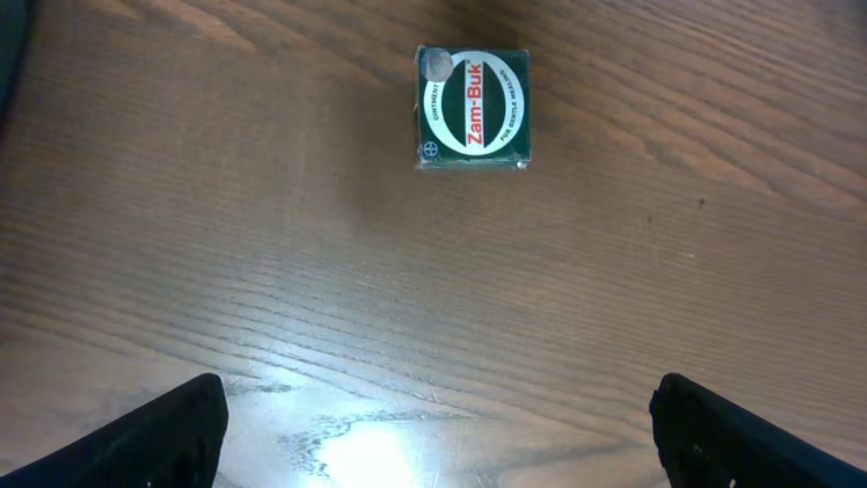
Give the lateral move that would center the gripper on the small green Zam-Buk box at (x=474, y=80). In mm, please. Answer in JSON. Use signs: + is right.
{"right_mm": 21}
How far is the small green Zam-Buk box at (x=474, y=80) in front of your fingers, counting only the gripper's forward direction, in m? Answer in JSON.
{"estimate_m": 0.183}
